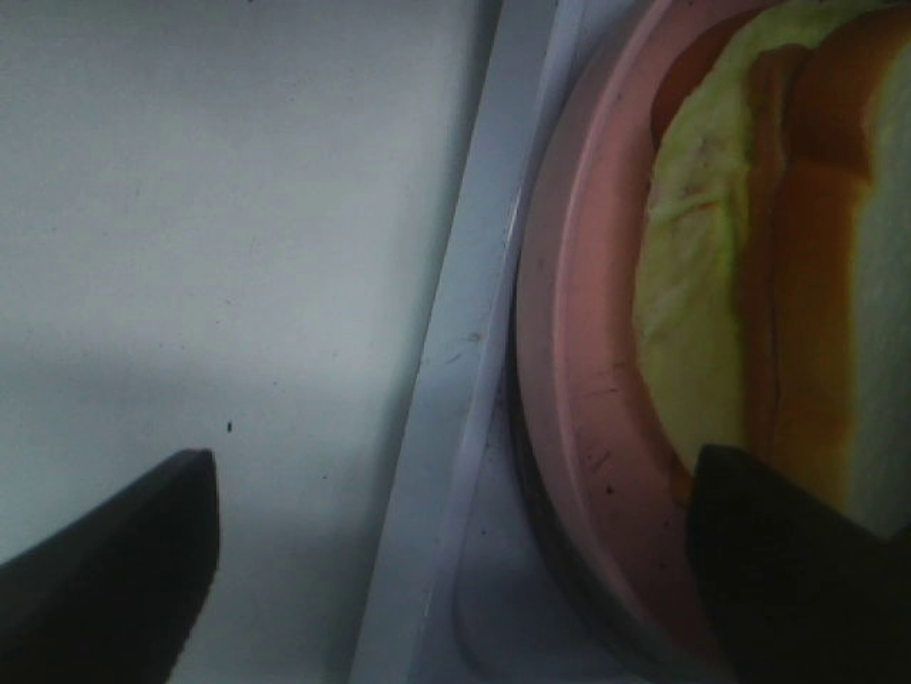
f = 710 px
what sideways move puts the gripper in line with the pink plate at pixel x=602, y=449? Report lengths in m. Should be 0.04 m to the right.
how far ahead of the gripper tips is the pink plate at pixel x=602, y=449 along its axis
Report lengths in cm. Around 6 cm forward.
